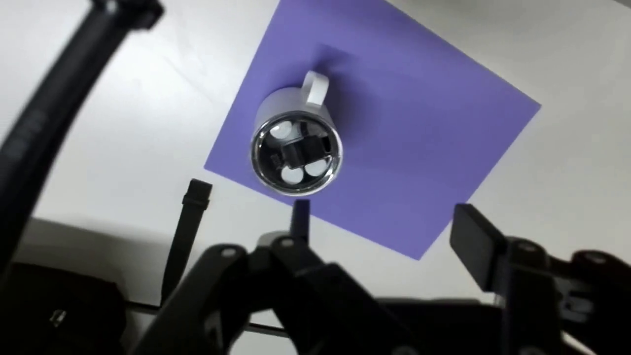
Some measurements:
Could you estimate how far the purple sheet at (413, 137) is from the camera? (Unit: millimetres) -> 442
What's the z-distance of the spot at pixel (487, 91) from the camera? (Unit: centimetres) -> 42.4
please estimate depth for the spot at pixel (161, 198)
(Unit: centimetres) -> 44.8
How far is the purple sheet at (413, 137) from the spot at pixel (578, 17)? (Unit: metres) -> 0.214
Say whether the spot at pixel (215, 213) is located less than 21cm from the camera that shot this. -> No.
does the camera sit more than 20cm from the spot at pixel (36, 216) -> Yes.
